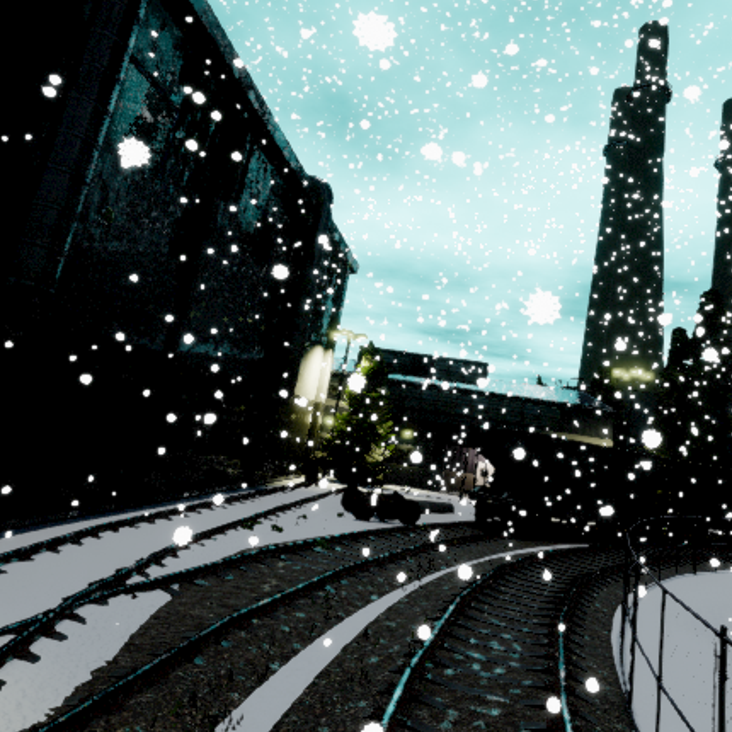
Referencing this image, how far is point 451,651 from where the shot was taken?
30.7 ft

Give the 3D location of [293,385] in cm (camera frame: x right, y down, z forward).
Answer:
(-337, 83, 2784)

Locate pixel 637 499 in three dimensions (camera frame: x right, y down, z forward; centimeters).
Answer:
(1412, 685, 2728)

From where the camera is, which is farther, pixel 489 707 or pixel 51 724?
pixel 489 707

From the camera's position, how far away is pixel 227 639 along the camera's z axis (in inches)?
345

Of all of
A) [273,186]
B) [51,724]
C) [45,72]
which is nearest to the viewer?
[51,724]

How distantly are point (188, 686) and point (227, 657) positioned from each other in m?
0.97

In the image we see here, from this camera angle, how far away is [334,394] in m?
43.1

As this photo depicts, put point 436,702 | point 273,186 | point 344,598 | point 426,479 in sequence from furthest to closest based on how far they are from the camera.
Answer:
1. point 426,479
2. point 273,186
3. point 344,598
4. point 436,702

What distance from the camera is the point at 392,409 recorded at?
138 ft

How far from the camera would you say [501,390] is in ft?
140

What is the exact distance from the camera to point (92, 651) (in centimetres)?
795

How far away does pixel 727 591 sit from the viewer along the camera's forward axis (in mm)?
17943

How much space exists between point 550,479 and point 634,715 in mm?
16101

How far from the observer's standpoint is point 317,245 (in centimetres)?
2900

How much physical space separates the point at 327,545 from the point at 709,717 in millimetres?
9800

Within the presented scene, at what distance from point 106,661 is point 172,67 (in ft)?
55.1

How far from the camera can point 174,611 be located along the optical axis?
9.82 m

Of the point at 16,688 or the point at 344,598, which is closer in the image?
the point at 16,688

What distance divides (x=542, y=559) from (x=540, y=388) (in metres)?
32.1

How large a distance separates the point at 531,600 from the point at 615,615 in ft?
7.03

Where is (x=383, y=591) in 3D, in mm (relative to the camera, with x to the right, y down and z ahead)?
(511, 5009, 12855)

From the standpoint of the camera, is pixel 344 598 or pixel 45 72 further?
pixel 45 72
